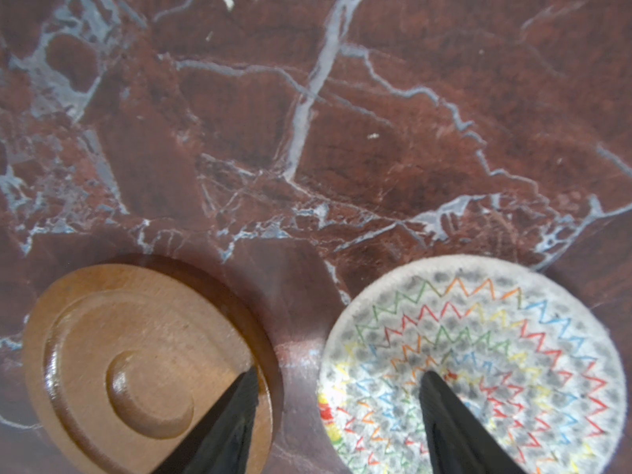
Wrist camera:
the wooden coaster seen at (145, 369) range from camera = 117 mm
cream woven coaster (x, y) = (494, 348)
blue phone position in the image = not in the image
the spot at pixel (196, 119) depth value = 97 mm
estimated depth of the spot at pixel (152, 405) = 122 mm
